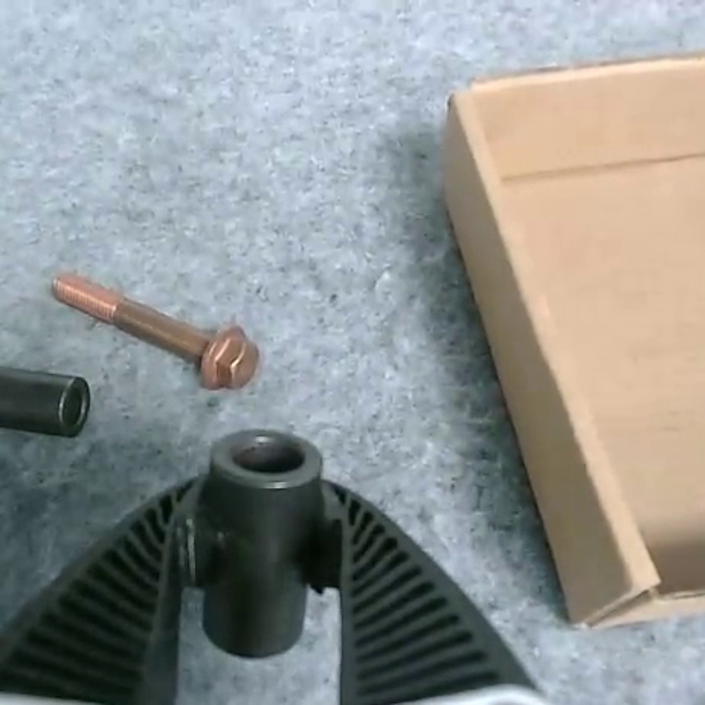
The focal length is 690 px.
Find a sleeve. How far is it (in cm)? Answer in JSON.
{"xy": [254, 573], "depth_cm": 11.1}
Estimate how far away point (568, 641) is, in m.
0.167
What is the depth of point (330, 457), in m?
0.193
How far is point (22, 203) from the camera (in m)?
0.249
